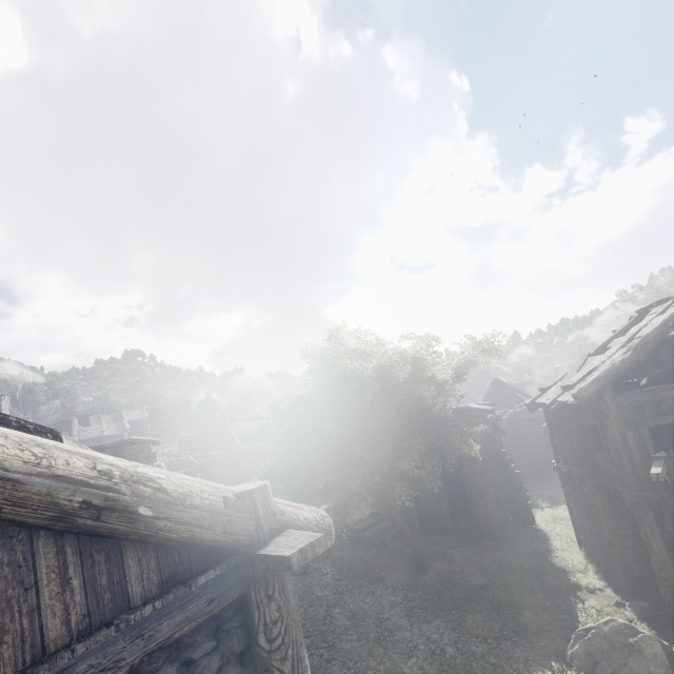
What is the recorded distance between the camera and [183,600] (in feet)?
8.48

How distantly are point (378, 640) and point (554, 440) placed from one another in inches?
422

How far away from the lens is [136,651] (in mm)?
2258

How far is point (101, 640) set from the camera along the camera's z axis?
2.16 metres

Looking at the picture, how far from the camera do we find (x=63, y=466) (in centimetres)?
226

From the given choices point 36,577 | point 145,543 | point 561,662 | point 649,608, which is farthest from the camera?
point 649,608

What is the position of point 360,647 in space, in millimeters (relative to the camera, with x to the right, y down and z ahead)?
(738, 9656, 10492)

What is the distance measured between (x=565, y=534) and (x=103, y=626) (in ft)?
71.6

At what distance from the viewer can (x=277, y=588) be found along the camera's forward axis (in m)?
3.08

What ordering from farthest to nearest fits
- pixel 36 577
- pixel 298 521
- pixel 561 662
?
pixel 561 662 → pixel 298 521 → pixel 36 577

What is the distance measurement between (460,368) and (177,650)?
587 inches

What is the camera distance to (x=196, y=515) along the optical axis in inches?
109

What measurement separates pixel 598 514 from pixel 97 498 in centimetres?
1573

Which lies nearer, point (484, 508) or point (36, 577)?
point (36, 577)

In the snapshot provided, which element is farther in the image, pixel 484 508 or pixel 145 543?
pixel 484 508

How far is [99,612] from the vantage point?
2275 millimetres

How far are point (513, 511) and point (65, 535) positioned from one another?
23.1m

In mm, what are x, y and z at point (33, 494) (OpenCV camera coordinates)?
(-1888, 978, 2094)

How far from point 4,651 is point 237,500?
155cm

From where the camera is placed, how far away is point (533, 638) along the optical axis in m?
9.94

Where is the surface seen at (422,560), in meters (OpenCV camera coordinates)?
(3.82, 9.97, 15.02)

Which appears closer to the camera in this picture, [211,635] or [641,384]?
[211,635]

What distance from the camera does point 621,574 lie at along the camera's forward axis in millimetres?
11562
